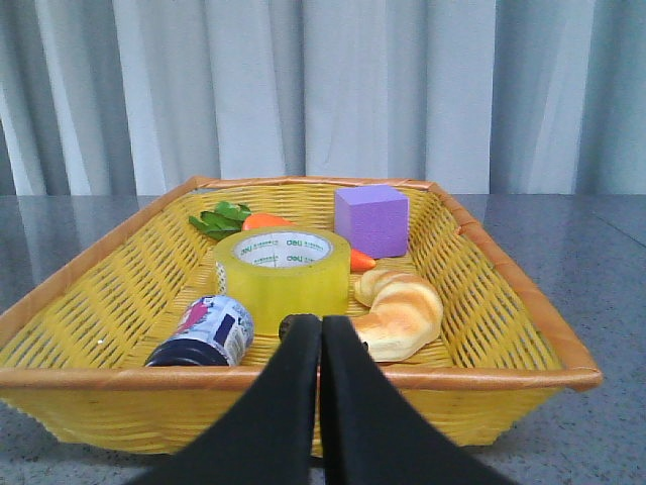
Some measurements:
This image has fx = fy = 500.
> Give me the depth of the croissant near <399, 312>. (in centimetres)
Approximately 32 cm.
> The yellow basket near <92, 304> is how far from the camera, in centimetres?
I'd estimate 31 cm.
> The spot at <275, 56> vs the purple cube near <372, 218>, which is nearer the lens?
Pretty sure it's the purple cube near <372, 218>.
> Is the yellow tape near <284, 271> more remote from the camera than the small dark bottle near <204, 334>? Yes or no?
Yes.
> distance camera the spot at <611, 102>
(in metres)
It's 0.71 m away.
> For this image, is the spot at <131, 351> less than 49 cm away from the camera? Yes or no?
Yes.
